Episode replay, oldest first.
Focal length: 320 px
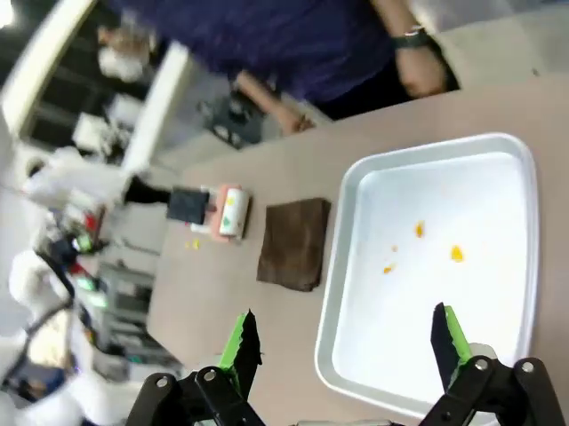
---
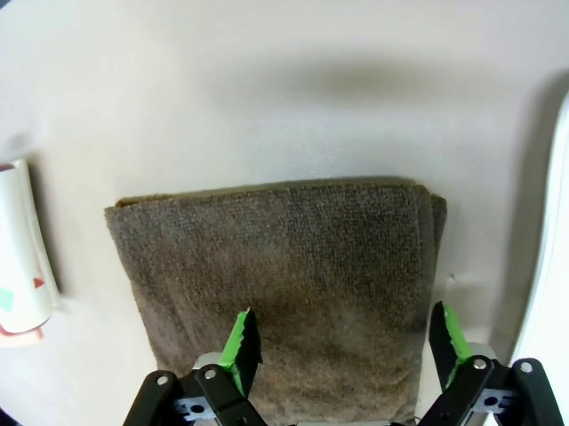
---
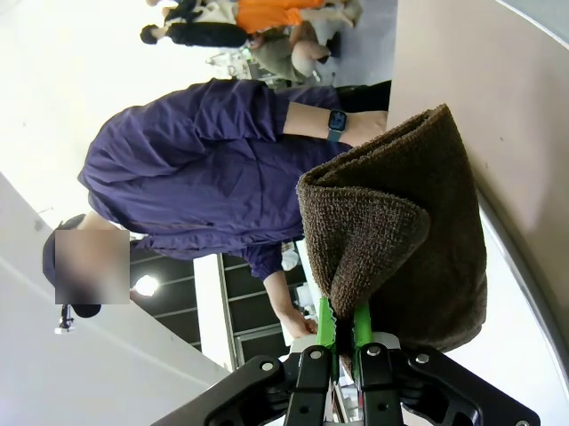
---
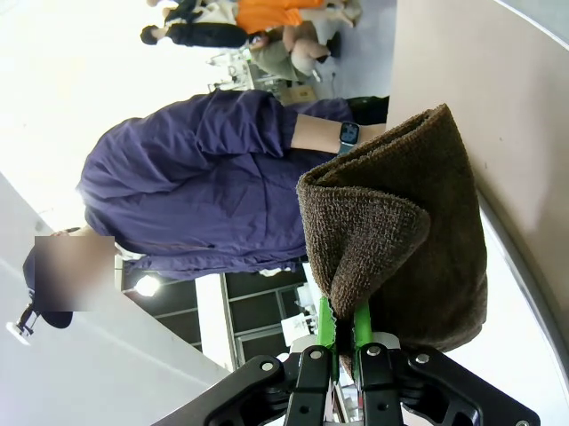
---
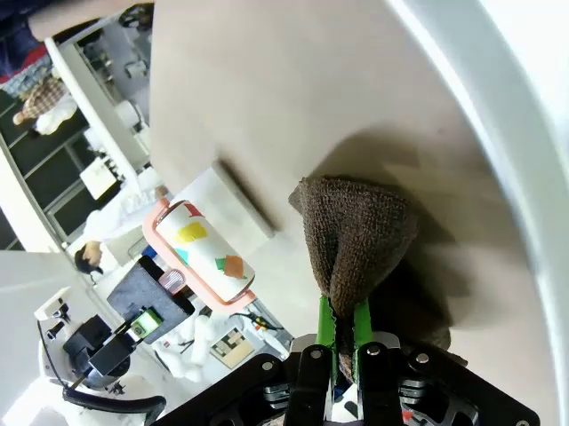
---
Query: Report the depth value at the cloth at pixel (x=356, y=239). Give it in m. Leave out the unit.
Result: 0.126
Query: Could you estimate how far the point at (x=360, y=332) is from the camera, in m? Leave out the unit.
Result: 0.107
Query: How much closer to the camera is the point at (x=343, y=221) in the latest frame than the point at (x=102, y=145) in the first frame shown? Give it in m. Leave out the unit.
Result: 4.203
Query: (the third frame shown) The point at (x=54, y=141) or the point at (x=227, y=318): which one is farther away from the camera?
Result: point at (x=227, y=318)
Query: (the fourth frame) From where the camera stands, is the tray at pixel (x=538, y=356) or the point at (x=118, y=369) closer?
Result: tray at pixel (x=538, y=356)
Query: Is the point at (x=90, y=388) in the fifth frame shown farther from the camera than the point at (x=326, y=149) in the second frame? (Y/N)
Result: Y
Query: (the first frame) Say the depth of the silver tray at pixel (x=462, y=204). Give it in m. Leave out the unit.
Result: 0.374
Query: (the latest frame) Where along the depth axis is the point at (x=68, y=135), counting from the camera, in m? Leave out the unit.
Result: 4.650
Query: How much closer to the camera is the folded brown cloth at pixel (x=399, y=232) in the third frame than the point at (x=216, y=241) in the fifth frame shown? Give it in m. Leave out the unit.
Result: 0.177
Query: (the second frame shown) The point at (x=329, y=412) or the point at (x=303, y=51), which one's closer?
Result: point at (x=303, y=51)
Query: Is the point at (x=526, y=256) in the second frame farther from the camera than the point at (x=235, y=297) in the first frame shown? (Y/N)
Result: N
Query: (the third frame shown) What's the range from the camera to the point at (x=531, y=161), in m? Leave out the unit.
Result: 0.173
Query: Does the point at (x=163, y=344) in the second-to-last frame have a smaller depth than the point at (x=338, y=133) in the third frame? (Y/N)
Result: N
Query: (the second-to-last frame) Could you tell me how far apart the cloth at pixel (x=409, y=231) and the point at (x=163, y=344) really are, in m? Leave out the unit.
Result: 3.836
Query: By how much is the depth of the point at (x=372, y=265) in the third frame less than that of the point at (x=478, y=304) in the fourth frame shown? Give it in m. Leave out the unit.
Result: 0.030
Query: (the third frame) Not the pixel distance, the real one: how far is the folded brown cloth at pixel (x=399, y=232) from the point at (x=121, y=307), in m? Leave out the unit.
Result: 3.200
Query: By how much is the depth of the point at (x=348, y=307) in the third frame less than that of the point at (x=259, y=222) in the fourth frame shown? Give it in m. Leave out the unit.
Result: 0.581
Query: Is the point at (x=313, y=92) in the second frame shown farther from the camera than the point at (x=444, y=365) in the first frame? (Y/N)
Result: Y
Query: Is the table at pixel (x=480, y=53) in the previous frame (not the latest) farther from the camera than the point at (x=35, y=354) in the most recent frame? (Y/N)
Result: N
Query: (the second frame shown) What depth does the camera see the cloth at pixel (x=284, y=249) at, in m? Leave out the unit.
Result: 0.139
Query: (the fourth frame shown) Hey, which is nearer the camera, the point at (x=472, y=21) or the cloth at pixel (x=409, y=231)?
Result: cloth at pixel (x=409, y=231)
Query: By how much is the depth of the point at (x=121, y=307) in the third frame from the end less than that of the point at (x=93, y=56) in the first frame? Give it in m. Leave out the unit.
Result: 1.831
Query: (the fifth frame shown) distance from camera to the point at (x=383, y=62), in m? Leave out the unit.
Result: 0.118
